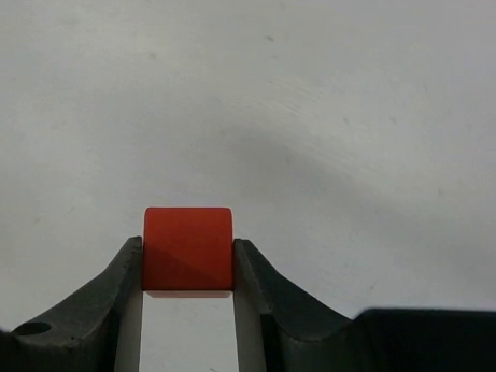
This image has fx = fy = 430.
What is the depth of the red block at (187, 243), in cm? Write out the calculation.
Actual size ≈ 2.7 cm
Endpoints: (187, 208), (187, 289)
Apparent size = 289 − 208 = 81 px
Depth = focal length × actual size ÷ apparent size = 430 × 2.7 ÷ 81 = 14.3 cm
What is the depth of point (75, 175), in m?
0.290
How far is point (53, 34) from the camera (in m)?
0.285
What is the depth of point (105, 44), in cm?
27.7
